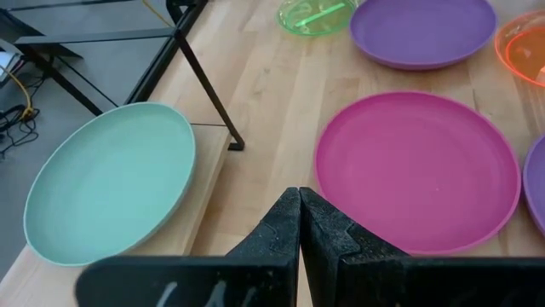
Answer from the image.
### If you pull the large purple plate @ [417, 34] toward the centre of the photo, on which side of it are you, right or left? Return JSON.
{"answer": "left"}

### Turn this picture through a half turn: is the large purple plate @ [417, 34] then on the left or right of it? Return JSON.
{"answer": "left"}

